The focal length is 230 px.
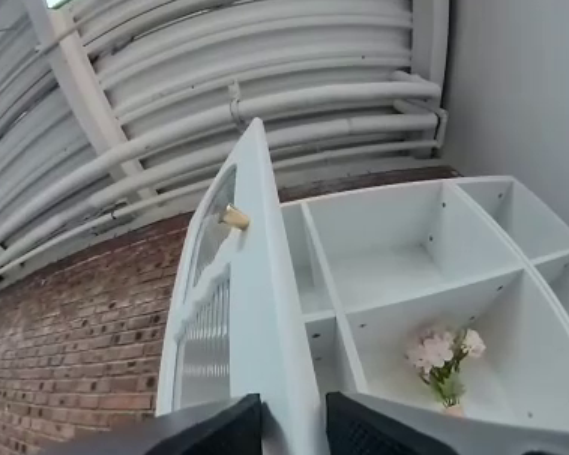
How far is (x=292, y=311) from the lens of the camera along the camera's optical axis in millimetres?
122

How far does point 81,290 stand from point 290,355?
1395mm

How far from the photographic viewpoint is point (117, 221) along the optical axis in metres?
1.239

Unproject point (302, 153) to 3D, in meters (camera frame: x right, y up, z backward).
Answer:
(0.093, 0.393, -1.223)

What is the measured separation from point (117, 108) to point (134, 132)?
18.0cm

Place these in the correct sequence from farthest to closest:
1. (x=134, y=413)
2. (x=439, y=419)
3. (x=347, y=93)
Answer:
(x=347, y=93) > (x=134, y=413) > (x=439, y=419)

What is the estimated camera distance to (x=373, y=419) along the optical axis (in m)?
0.062

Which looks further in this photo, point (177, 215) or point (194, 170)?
point (177, 215)

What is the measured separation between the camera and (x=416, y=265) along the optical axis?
644 mm

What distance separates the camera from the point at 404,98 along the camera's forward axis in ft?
3.278

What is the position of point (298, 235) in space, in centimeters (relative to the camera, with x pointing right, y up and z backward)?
(3.6, -1.9, -60.4)

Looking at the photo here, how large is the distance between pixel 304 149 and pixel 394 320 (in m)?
1.038

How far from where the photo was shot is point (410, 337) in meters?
0.405

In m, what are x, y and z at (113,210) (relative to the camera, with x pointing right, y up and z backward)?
(-0.982, 0.140, -1.170)

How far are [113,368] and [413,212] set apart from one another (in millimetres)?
1121

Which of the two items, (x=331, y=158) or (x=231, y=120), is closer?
(x=231, y=120)

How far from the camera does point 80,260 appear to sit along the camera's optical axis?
1.174 meters

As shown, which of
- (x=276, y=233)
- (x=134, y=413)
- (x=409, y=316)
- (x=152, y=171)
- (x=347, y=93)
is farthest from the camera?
(x=152, y=171)

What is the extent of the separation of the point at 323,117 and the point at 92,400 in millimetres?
1767

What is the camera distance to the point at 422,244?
691mm

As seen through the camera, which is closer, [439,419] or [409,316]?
[439,419]

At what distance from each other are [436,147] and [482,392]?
1.265 m

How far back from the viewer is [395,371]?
41.7 cm
